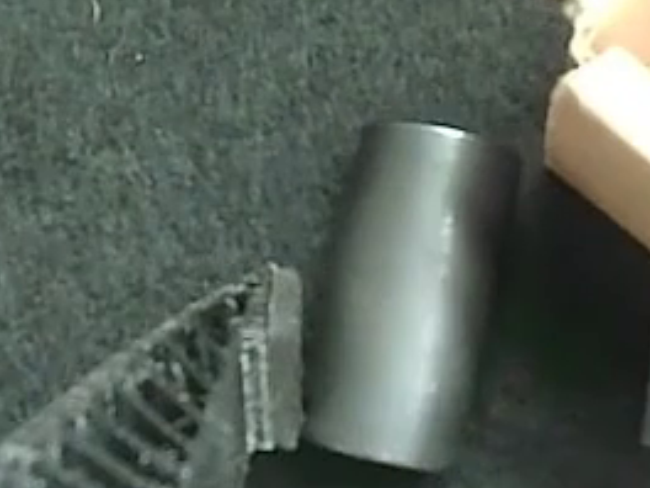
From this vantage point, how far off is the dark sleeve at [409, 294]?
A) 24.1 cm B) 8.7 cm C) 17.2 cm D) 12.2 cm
D)

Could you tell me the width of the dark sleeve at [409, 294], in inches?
0.8 in.

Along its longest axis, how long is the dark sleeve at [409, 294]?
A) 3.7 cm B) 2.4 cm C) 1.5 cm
A)

